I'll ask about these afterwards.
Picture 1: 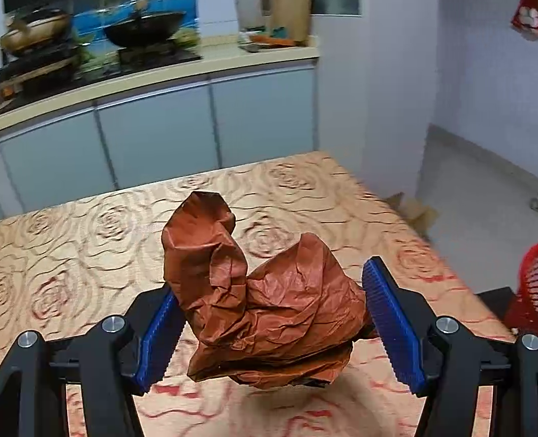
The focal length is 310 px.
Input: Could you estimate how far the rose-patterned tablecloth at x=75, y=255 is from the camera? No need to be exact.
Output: 34 cm
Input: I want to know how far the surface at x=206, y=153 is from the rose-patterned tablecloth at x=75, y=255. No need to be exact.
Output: 72 cm
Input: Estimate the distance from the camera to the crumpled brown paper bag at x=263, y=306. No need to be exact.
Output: 9 cm
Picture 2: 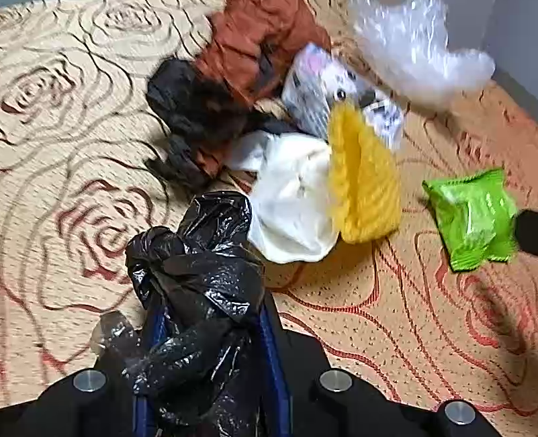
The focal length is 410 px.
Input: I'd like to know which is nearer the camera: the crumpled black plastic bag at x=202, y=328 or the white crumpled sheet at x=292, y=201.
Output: the crumpled black plastic bag
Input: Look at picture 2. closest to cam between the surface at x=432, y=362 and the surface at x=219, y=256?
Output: the surface at x=219, y=256
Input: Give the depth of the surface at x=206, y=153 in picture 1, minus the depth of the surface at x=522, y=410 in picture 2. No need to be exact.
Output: 86 cm
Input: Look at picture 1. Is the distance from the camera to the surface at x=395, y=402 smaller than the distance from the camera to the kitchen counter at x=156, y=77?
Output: yes
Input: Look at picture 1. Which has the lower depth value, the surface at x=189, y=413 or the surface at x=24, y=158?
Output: the surface at x=189, y=413
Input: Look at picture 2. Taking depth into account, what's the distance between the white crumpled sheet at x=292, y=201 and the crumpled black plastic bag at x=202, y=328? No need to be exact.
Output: 7 cm
